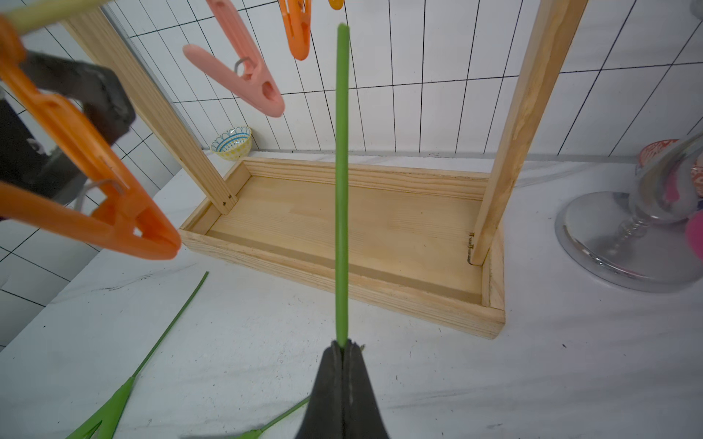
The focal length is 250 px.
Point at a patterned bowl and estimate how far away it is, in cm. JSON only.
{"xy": [230, 145], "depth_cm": 71.6}
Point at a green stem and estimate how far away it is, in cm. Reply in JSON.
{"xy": [137, 371], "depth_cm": 38.4}
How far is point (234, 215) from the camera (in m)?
0.558
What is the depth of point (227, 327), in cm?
39.9
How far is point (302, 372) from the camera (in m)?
0.334
